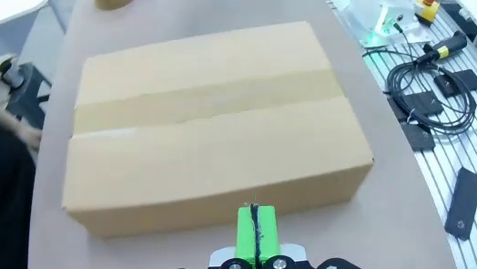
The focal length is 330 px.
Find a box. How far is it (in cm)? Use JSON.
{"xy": [213, 123], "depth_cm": 38.3}
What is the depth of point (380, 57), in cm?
76.9
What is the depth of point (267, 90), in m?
0.402
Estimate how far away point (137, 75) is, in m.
0.437
